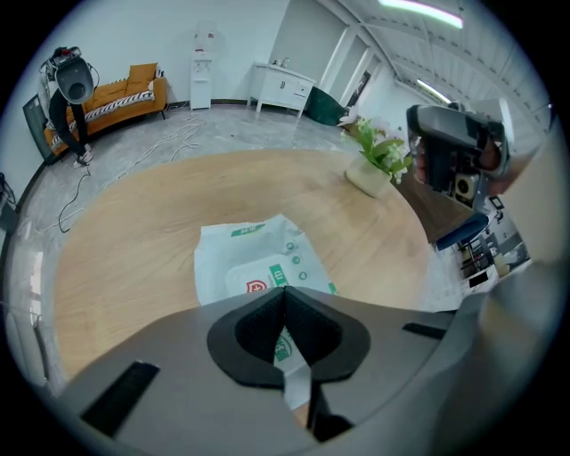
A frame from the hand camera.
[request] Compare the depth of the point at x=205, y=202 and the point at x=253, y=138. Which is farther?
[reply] the point at x=253, y=138
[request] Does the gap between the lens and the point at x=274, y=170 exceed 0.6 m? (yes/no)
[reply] no
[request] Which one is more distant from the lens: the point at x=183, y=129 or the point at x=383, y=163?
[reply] the point at x=183, y=129
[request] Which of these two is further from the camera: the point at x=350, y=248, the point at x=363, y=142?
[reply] the point at x=363, y=142
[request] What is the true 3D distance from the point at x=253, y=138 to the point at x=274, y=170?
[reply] 1.324 m
